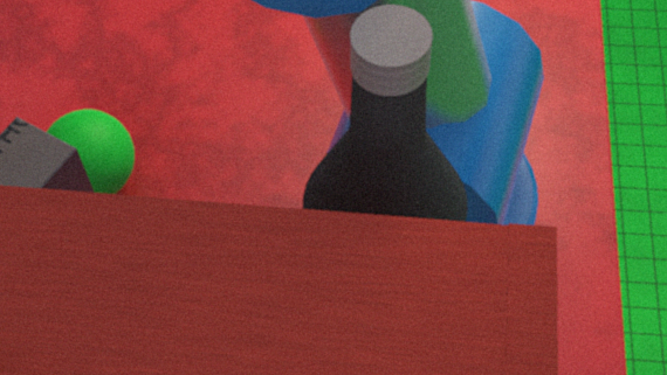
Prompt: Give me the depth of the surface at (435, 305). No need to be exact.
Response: Approximately 35 cm.

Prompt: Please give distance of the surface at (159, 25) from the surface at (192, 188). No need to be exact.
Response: Around 16 cm.

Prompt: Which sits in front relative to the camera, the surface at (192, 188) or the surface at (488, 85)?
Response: The surface at (488, 85) is nearer.

